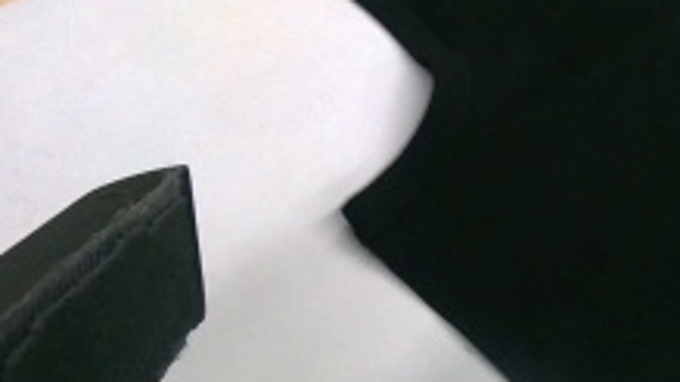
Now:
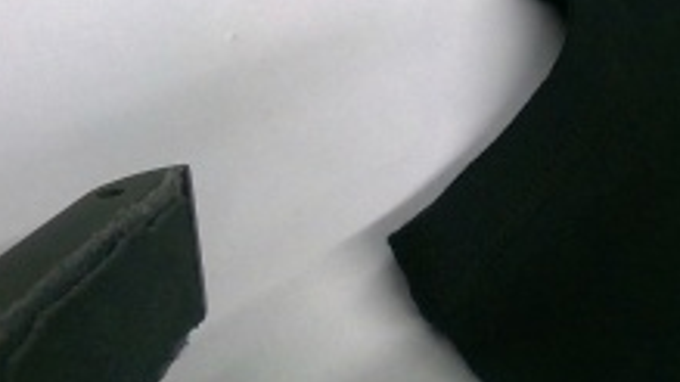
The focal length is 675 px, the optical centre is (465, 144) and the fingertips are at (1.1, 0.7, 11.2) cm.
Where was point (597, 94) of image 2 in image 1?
[454, 125]
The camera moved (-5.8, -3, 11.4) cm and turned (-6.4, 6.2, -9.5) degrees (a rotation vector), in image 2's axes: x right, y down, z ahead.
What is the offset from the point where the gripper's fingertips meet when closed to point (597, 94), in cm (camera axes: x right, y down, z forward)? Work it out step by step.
Same point in image 1: (454, 125)
Lens distortion: small
Without the rotation = (454, 125) rotated by (6.4, -6.2, 9.5) degrees = (390, 41)
Disparity in x = 390 - 597 = -207 px
Pixels from centre = 390 - 465 = -75 px
Depth = (focal length * move right - pixels from centre * move ahead) / disparity = (675 * (-5.8) - (-75) * 11.4) / (-207) = (-3915 - (-855)) / (-207) = -3060 / (-207) = 14.8 cm
Right of the camera = (x - centre x) * depth / focal length = (597 - 465) * 14.8 / 675 = 2.9 cm
Down from the camera = (y - centre y) * depth / focal length = (94 - 144) * 14.8 / 675 = -1.1 cm
From the fingertips = (right, down, depth) - fingertips = (2.9, -1.1, 14.8) - (1.1, 0.7, 11.2) = (1.8, -1.8, 3.6) cm
Would closing now pinch that exact spot? no
